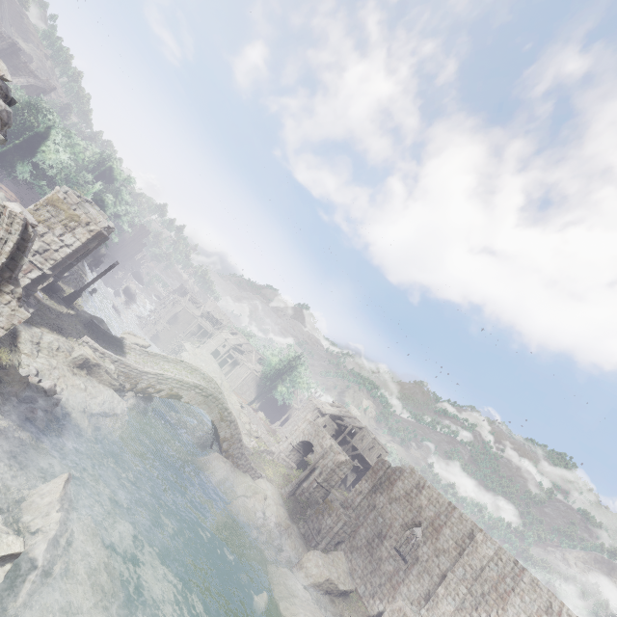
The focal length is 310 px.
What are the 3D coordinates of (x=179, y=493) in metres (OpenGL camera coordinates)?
(-8.25, -11.84, -19.78)

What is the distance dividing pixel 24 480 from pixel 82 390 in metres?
6.84

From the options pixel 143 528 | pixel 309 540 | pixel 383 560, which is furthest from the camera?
pixel 309 540

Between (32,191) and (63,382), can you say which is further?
(32,191)

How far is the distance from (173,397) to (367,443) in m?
30.5

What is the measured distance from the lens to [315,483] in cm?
3134

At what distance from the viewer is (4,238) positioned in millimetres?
7668

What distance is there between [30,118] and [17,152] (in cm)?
281

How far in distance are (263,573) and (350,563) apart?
9.39 meters

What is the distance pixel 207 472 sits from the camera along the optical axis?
24.7m

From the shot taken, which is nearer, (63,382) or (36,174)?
(63,382)

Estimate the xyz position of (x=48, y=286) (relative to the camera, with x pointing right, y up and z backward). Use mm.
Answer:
(-18120, 1513, -21516)

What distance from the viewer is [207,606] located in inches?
565

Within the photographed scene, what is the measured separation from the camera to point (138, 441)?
67.9 feet

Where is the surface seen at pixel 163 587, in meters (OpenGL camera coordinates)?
(-6.28, -12.08, -13.35)

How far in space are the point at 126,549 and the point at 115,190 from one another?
144 ft

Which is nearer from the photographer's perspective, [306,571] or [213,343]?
[306,571]

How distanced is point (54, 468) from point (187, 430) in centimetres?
1656

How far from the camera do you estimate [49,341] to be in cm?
1692

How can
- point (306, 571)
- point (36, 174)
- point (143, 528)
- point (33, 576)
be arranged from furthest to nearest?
point (36, 174)
point (306, 571)
point (143, 528)
point (33, 576)

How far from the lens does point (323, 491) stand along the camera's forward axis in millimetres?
32062

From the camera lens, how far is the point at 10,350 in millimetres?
14023

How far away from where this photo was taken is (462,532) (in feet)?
73.6
